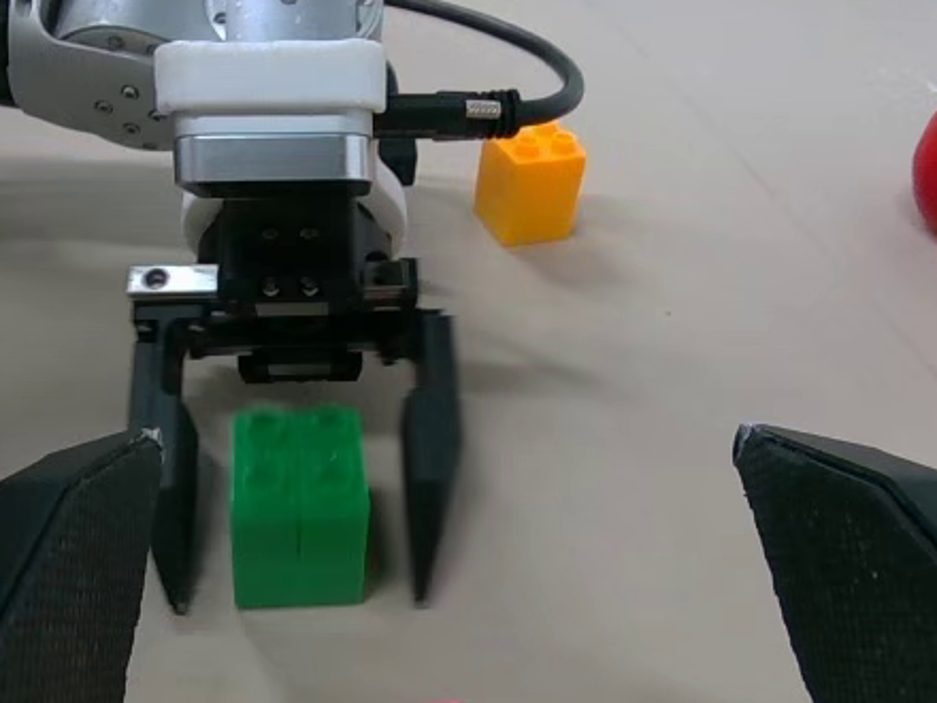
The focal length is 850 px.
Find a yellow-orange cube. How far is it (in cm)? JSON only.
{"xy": [531, 173], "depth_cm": 33.0}
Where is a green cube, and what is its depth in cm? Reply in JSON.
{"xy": [299, 493], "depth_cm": 19.8}
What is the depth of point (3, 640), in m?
0.062
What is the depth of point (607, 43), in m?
0.536
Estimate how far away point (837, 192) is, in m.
0.413
